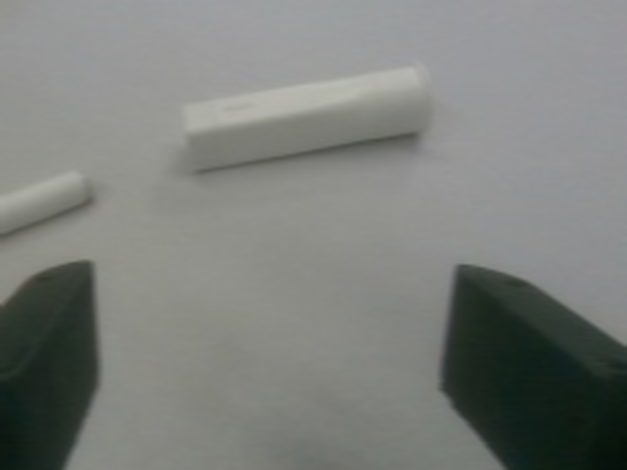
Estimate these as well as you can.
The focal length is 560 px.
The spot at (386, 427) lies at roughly 6 inches from the camera.
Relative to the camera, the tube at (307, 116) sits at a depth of 8 inches.
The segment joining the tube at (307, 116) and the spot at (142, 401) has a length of 5 inches.
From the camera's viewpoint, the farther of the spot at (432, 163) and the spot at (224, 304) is the spot at (432, 163).
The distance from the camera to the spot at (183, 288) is 7 inches.
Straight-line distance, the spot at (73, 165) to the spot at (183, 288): 3 inches.
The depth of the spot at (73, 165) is 8 inches.
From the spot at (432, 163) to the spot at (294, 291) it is 3 inches.
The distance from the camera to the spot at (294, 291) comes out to 7 inches.
